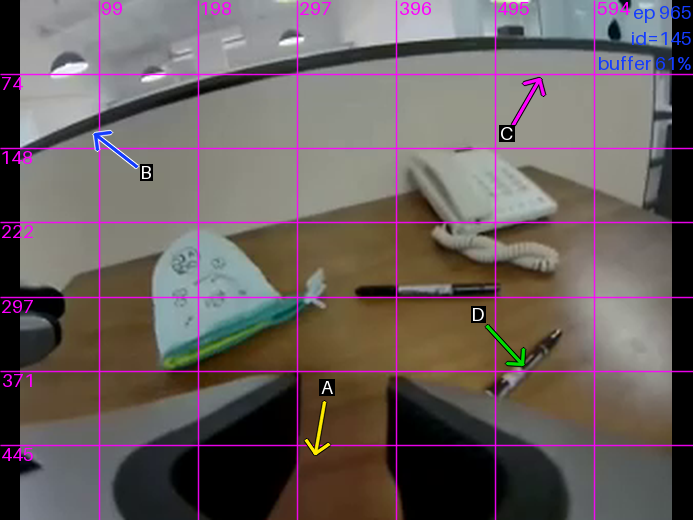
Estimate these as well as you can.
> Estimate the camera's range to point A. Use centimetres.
Point A sits 19.7 cm from the camera.
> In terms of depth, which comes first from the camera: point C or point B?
Of point B and point C, the one nearer the lens is point B.
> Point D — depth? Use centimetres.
The camera sees point D at a depth of 21.6 cm.
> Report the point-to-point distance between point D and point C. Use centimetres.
The 3D distance between point D and point C comes to 61.4 cm.
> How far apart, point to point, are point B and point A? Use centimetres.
Measured point to point, point B and point A are 58.4 cm apart.
